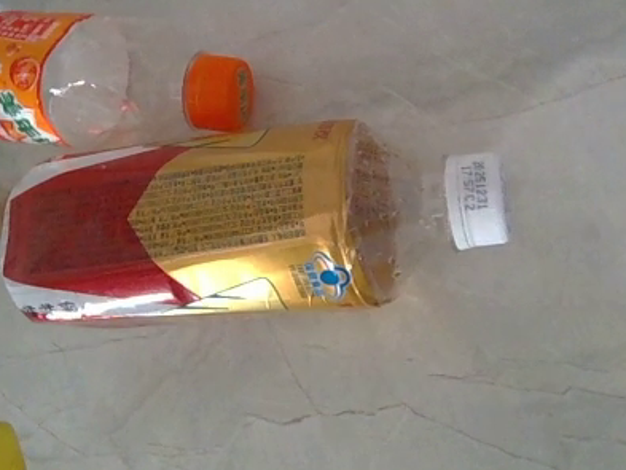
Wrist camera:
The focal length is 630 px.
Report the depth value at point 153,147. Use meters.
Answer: Around 0.229 meters.
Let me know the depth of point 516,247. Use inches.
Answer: Around 9.1 inches.
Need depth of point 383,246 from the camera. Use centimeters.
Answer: Around 21.0 centimeters.
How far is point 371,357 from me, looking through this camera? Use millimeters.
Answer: Around 249 millimeters.
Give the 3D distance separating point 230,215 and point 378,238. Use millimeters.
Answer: Around 48 millimeters.
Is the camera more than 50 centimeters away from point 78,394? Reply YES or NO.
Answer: NO.
